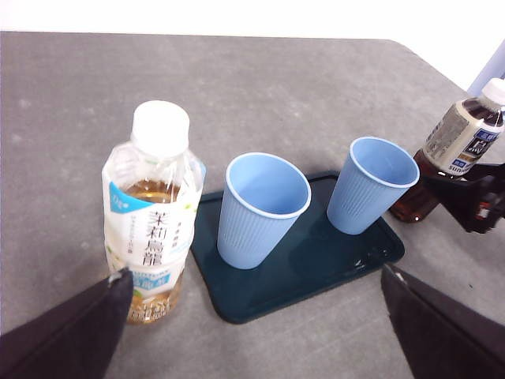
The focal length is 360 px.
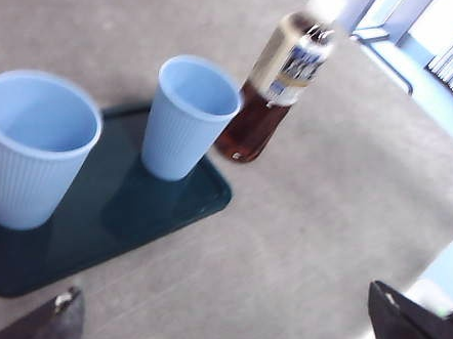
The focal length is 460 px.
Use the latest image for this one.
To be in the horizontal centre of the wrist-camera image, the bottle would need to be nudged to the left.
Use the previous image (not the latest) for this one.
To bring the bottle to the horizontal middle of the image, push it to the right.
